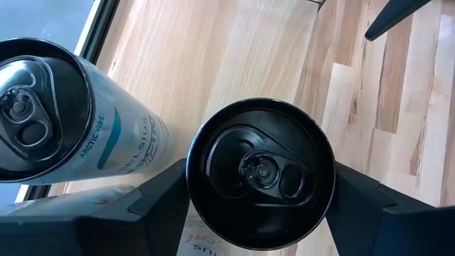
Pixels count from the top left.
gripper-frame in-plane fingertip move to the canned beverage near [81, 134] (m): left 0.065, up 0.025
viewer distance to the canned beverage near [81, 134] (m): 0.085
